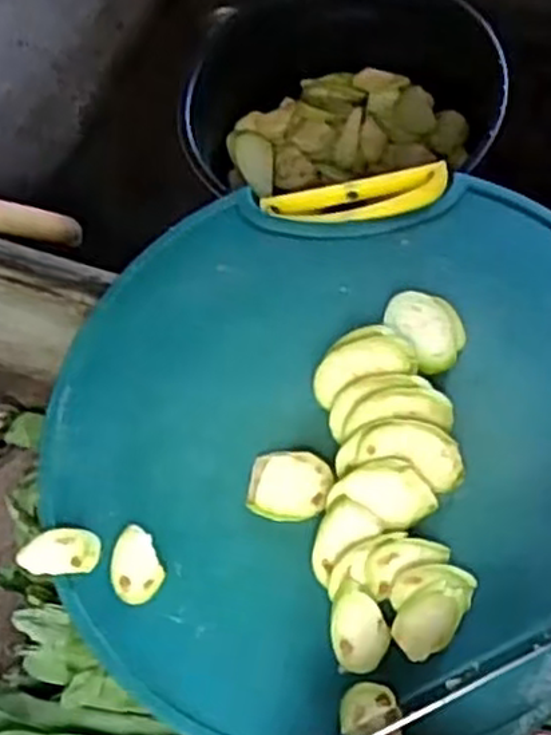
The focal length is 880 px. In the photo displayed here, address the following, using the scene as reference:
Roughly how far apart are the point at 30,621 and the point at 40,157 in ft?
1.419

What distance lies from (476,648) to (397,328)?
17.9 centimetres

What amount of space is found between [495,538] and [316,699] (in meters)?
0.123

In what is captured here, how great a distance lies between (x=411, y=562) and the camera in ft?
1.425

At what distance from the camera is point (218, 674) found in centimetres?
44.8

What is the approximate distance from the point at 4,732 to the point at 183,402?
212 millimetres

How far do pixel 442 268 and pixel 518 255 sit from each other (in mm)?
47

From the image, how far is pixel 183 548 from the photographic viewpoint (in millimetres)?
481

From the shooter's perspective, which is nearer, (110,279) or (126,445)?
(126,445)

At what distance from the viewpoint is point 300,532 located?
1.529 ft

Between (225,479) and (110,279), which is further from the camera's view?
(110,279)

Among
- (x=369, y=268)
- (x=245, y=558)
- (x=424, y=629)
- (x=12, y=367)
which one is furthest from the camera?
(x=12, y=367)

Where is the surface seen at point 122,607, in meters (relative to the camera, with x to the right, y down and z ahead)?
(-0.081, 0.130, 0.472)

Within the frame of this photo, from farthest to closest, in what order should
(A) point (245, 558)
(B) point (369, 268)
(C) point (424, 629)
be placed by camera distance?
(B) point (369, 268) → (A) point (245, 558) → (C) point (424, 629)

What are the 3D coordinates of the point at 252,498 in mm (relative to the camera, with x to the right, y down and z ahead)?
(-12, 73, 482)

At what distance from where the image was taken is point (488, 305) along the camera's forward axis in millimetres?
512

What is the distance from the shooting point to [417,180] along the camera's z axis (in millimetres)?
557

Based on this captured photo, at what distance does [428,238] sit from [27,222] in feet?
0.995

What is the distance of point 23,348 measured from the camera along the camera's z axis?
701mm

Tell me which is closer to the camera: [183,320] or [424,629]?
[424,629]

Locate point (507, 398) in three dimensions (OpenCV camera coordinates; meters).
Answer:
(0.129, 0.018, 0.480)

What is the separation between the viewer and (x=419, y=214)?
0.548 metres

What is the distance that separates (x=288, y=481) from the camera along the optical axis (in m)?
0.476
